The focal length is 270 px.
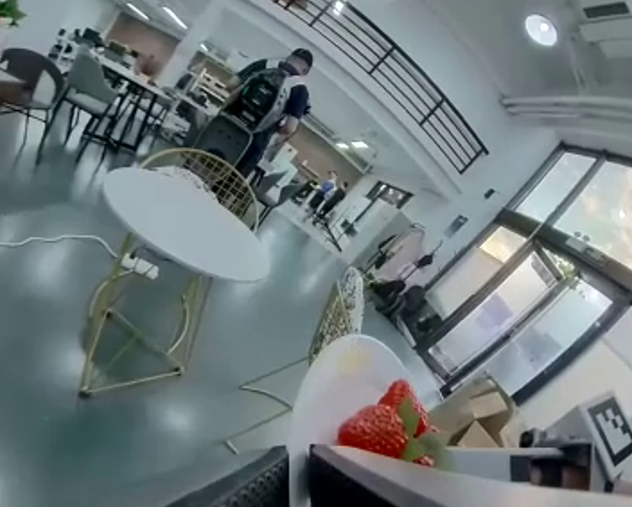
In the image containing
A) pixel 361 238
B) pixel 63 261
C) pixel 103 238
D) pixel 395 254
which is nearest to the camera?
pixel 63 261

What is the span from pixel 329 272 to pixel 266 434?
10.944 feet

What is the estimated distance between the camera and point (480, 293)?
3819mm

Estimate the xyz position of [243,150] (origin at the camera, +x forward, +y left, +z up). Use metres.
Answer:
(1.802, 0.474, 0.707)

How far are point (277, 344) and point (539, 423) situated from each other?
2.964 meters

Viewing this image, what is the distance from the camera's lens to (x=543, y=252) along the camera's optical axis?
11.113 feet

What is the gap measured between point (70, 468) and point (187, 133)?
7.982 ft

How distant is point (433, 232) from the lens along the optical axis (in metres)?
5.045

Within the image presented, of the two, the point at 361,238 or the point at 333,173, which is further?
the point at 333,173

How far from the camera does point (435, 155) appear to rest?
508.2 centimetres

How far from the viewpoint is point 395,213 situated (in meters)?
5.466

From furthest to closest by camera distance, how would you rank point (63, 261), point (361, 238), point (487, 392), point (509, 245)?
point (361, 238) → point (509, 245) → point (487, 392) → point (63, 261)

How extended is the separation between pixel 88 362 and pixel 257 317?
118.2 centimetres

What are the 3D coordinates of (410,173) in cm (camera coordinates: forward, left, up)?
(559.9, -192.7, 168.2)

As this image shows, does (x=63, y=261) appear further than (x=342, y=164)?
No

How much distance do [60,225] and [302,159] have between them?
563.4 cm

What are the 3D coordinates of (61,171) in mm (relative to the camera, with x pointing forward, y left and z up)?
(1527, 1789, 697)

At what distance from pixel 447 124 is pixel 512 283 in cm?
321.7

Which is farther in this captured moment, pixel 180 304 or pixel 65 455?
pixel 180 304

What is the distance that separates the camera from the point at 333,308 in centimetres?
86.7

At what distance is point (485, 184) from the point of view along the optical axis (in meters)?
4.799

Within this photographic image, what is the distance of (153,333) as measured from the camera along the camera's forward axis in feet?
3.483

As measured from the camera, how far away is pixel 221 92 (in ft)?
15.432
